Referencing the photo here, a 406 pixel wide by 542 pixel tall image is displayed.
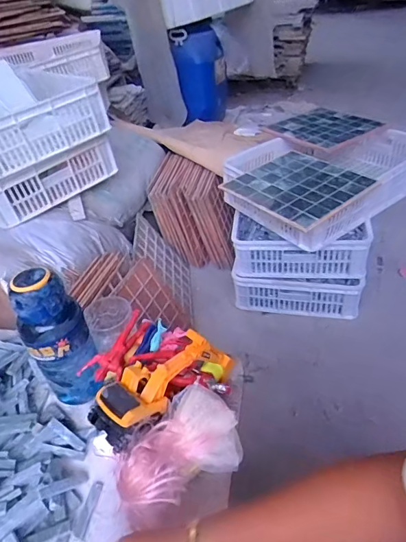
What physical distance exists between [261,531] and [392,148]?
4.809 ft

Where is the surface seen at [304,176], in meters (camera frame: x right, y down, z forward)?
(0.320, -0.296, 1.269)

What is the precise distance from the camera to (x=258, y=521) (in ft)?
1.281

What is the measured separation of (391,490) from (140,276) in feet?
3.069

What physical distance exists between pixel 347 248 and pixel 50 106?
3.091ft

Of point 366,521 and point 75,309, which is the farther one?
point 75,309

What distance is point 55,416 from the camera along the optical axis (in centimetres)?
61.6

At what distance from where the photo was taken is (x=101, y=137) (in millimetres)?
1278

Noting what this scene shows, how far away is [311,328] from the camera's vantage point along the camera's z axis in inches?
54.30

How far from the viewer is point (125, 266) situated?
48.39 inches

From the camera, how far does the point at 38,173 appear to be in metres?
1.181

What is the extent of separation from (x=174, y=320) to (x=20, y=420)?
0.719m

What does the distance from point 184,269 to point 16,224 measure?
0.662 metres

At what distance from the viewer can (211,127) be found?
8.555 feet

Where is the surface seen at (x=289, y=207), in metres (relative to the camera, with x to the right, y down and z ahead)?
(0.240, -0.175, 1.117)

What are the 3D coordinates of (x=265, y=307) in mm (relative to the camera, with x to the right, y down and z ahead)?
(222, 131, 1445)

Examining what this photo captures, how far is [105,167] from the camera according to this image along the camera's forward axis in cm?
135.1

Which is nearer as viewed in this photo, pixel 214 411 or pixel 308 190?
pixel 214 411

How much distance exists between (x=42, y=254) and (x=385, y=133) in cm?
125.9

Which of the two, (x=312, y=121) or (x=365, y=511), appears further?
(x=312, y=121)

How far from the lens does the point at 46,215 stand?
4.087 feet

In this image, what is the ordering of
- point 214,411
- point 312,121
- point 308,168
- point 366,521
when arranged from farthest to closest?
point 312,121, point 308,168, point 214,411, point 366,521

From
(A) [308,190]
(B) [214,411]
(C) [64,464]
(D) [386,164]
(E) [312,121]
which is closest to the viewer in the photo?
(B) [214,411]
